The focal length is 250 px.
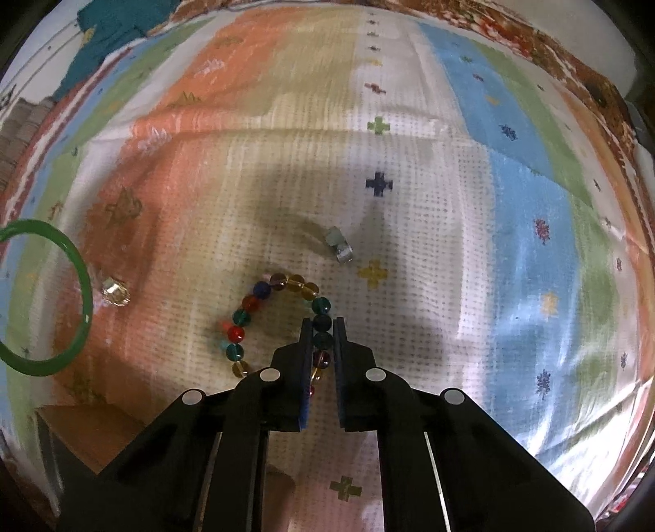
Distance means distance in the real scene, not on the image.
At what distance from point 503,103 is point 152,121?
0.375 m

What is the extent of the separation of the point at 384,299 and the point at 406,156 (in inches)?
3.76

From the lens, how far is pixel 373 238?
0.441 ft

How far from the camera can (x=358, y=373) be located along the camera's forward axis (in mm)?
79

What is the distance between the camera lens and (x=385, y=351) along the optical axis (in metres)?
0.116

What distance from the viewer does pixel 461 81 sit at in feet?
0.641

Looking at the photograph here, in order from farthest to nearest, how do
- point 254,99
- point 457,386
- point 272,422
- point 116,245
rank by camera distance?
point 254,99
point 116,245
point 457,386
point 272,422

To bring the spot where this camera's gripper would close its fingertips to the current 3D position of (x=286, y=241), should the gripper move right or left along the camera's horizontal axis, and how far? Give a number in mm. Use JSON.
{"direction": "left", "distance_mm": 23}

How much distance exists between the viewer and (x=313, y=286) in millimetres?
125

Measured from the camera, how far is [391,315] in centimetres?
12.2

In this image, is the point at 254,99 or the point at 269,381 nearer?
the point at 269,381

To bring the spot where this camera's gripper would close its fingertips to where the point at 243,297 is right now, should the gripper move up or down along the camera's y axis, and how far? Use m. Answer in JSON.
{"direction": "up", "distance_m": 0.021}

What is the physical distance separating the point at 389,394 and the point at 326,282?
0.232 feet

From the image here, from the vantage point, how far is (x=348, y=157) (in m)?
0.150

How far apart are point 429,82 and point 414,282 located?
0.689ft

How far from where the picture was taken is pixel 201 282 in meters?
0.129

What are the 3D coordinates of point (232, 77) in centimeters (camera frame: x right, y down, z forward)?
(-9.4, -19.0, 18.6)

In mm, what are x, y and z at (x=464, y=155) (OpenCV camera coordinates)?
(99, -80, 148)

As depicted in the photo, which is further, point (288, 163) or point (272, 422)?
point (288, 163)

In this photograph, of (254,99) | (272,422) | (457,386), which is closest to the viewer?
(272,422)

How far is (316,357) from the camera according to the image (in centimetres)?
11.3

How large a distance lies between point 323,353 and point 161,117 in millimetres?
245

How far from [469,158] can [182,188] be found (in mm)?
203

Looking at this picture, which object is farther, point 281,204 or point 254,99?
point 254,99

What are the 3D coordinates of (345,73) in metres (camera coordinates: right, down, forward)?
(0.018, -0.180, 0.182)

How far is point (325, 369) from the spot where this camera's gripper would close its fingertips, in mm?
19

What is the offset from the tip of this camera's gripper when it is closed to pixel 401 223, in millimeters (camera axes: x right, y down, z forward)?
(41, -61, 8)
